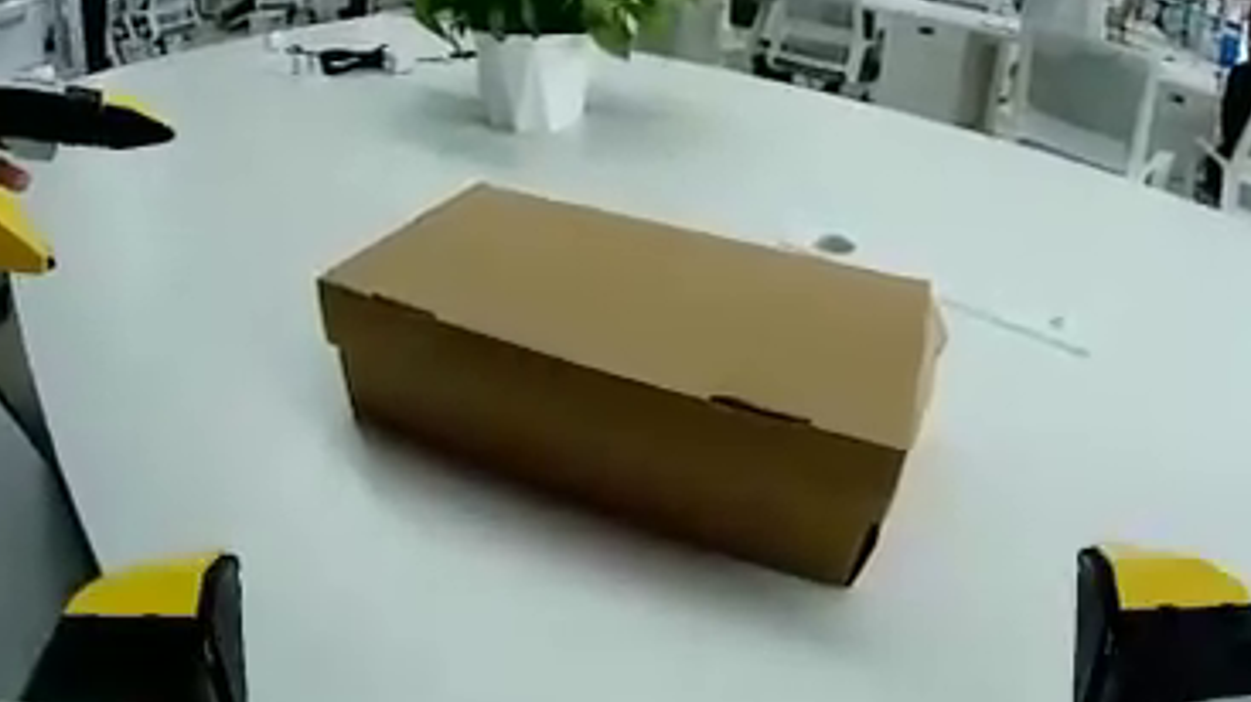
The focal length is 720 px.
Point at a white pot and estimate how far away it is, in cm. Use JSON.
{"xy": [530, 73], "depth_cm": 85.8}
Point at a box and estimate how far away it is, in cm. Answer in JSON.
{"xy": [717, 393], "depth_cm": 29.2}
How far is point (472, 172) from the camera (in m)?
0.762
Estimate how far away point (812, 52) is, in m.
3.450
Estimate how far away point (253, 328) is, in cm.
46.0
